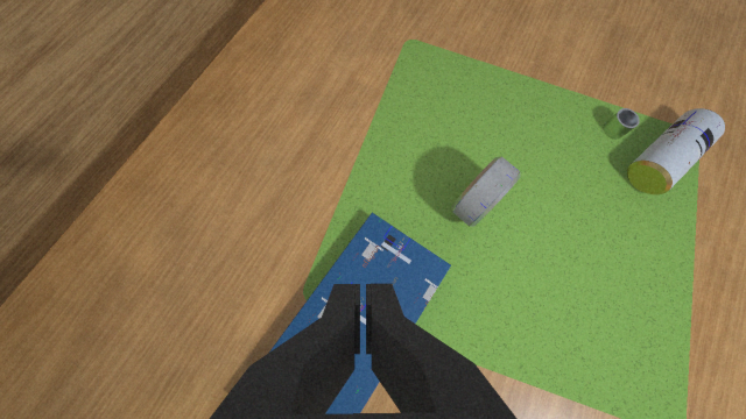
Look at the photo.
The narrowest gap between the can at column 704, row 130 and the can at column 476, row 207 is 16.8 cm.
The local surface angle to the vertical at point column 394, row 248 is 90°.
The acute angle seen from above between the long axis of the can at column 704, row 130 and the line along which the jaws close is 40°.
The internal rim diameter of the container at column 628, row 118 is 2.6 cm.
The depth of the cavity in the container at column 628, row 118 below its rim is 2.3 cm.
